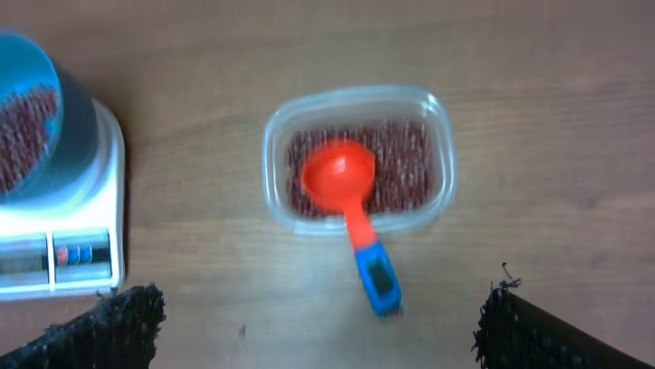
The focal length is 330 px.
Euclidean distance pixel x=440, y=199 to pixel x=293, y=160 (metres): 0.137
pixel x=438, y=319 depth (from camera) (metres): 0.313
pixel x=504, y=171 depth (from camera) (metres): 0.327
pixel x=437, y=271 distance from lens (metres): 0.320
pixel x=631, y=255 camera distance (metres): 0.300
